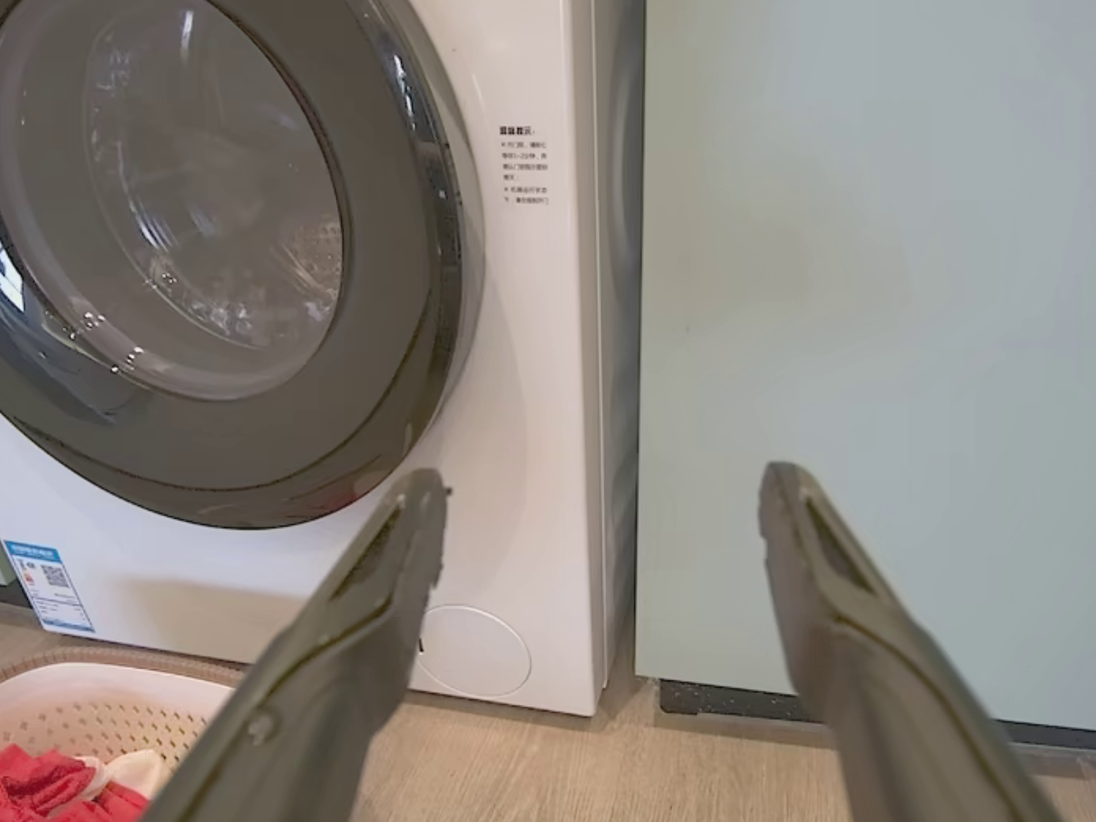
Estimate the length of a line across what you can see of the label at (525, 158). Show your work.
Actual size: about 4.8 cm
Opposite edges: (525, 125), (525, 205)
Size in the image = 205 - 125 = 80 px
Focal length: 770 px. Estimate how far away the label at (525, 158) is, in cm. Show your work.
Distance from the camera = focal length * actual size / size in the image = 770 * 4.8 / 80 = 46.2 cm
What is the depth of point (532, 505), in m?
0.587
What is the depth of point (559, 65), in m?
0.443
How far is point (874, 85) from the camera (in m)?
0.426
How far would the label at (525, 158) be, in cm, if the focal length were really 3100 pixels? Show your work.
Distance from the camera = focal length * actual size / size in the image = 3100 * 4.8 / 80 = 186.0 cm
